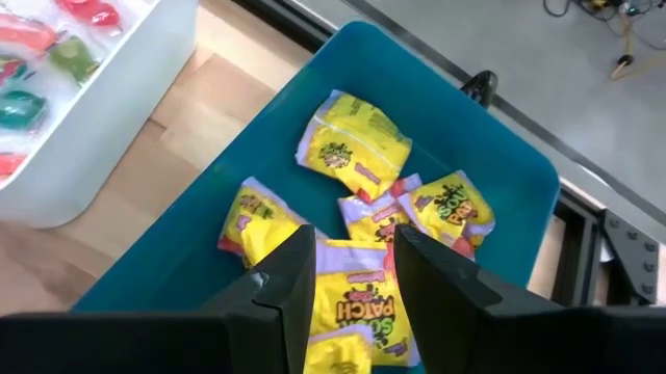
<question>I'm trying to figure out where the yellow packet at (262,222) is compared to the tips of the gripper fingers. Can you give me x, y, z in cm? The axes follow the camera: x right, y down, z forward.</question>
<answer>(-5.1, 0.4, 9.0)</answer>
